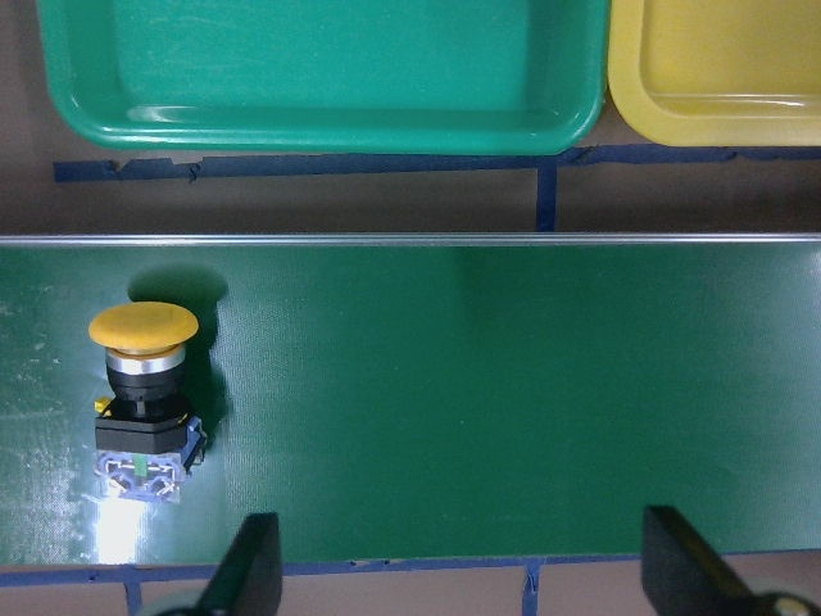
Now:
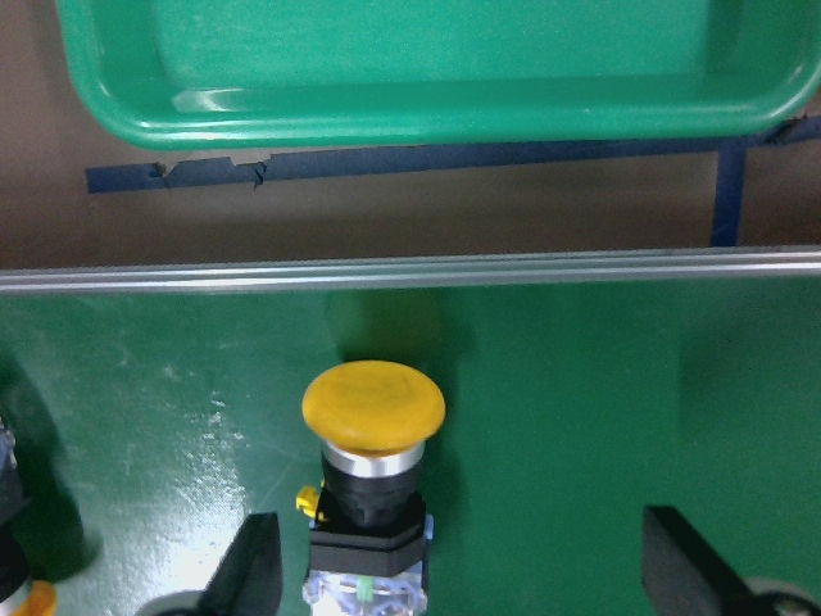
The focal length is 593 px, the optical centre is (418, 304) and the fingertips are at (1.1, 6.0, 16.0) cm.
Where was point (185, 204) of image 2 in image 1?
[133, 193]
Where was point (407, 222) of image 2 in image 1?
[306, 213]
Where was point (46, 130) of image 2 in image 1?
[23, 131]
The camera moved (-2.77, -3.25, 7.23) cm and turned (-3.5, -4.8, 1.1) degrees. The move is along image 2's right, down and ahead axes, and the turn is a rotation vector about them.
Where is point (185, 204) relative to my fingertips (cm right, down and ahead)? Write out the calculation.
Same point in image 1: (133, 193)
Lens distortion: small
Without the rotation = (133, 193) rotated by (3.5, 4.8, -1.1) degrees = (186, 165)
Disparity in y = 165 - 204 = -39 px
Pixels from centre = 165 - 304 = -139 px
Depth = (focal length * move down - pixels from centre * move ahead) / disparity = (593 * (-3.25) - (-139) * 7.23) / (-39) = (-1927.25 - (-1004.97)) / (-39) = -922.28 / (-39) = 23.6 cm
Right of the camera = (x - centre x) * depth / focal length = (185 - 418) * 23.6 / 593 = -9.3 cm
Down from the camera = (y - centre y) * depth / focal length = (204 - 304) * 23.6 / 593 = -4.0 cm
Offset = (right, down, depth) - fingertips = (-9.3, -4.0, 23.6) - (1.1, 6.0, 16.0) = (-10.4, -10.0, 7.6) cm
Between the fingers? no
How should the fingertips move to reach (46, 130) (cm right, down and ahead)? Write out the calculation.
Same point in image 1: (23, 131)
Lens distortion: small
Without the rotation = (23, 131) rotated by (3.5, 4.8, -1.1) degrees = (81, 108)
Disparity in x = 81 - 46 = 35 px
Pixels from centre = 81 - 418 = -337 px
Depth = (focal length * move right - pixels from centre * move ahead) / disparity = (593 * (-2.77) - (-337) * 7.23) / 35 = (-1642.61 - (-2436.51)) / 35 = 793.9 / 35 = 22.7 cm
Right of the camera = (x - centre x) * depth / focal length = (46 - 418) * 22.7 / 593 = -14.2 cm
Down from the camera = (y - centre y) * depth / focal length = (130 - 304) * 22.7 / 593 = -6.7 cm
Offset = (right, down, depth) - fingertips = (-14.2, -6.7, 22.7) - (1.1, 6.0, 16.0) = (-15.3, -12.7, 6.7) cm
Between the fingers? no
